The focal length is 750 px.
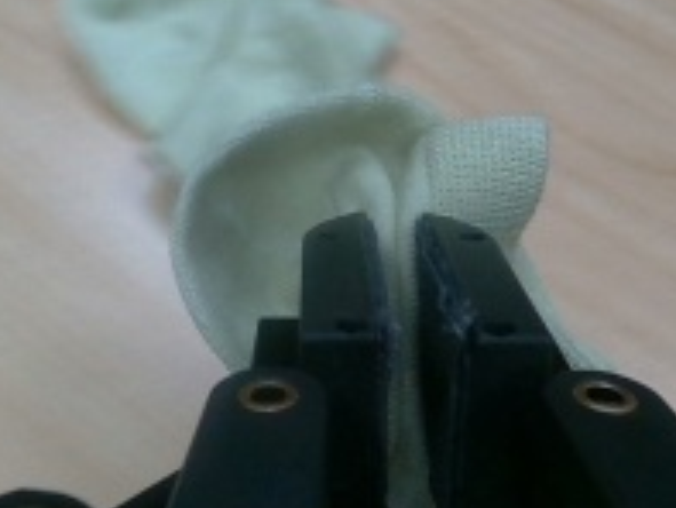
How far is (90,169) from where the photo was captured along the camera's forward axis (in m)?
0.22

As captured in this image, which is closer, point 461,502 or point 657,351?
point 461,502

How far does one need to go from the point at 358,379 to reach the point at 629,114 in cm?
20.7

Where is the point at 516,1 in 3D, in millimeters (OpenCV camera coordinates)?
(65, -92, 274)

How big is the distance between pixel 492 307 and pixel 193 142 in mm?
154

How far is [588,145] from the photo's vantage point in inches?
9.57

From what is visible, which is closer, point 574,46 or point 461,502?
point 461,502

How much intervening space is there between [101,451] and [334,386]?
0.12 meters

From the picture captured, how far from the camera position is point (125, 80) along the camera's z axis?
0.23 metres

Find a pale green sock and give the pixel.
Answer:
[279, 204]

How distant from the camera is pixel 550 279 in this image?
216mm

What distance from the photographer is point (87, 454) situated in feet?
0.58

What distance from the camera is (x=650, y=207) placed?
234 millimetres

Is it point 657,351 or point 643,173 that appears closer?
point 657,351

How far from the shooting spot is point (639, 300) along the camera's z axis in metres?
0.22

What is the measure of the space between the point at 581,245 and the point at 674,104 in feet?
0.24

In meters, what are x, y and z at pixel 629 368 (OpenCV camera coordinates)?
(0.079, 0.031, 0.205)

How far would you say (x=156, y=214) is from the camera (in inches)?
8.34
